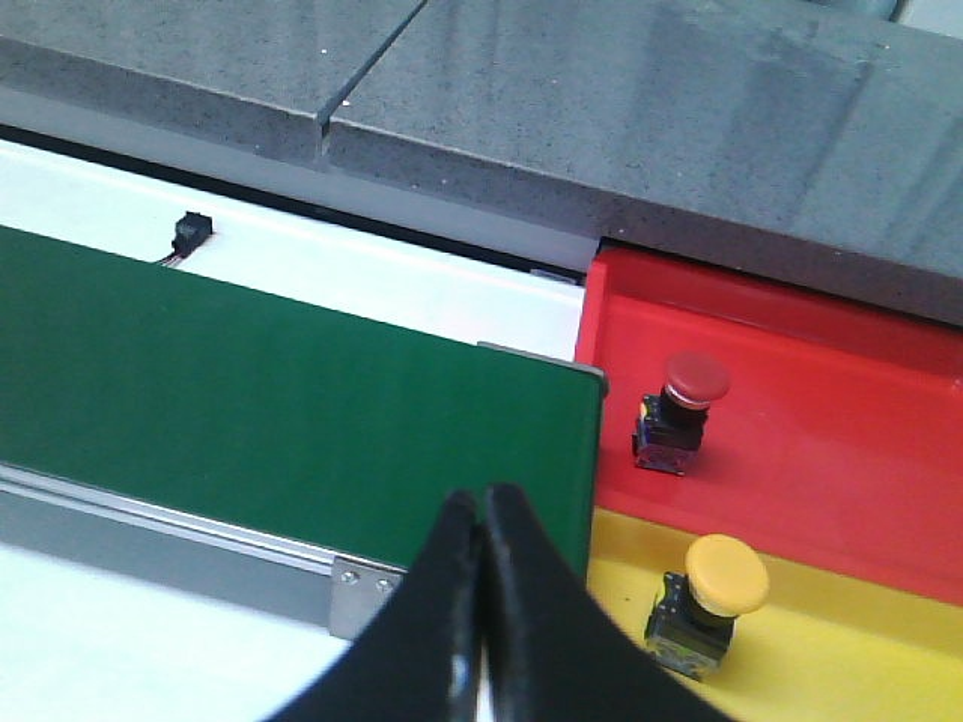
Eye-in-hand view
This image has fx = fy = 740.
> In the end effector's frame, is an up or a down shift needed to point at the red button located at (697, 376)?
down
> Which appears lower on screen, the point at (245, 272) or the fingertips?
the fingertips
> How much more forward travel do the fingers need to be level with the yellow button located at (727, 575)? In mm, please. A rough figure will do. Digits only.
180
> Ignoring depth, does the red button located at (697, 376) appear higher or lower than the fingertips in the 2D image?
higher
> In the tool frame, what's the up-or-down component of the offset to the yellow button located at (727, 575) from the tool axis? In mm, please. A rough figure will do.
down: 144
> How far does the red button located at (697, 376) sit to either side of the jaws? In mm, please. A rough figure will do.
right: 121
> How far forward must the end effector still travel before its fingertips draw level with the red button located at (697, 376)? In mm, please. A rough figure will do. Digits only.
296
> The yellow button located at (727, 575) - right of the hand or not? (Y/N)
Y
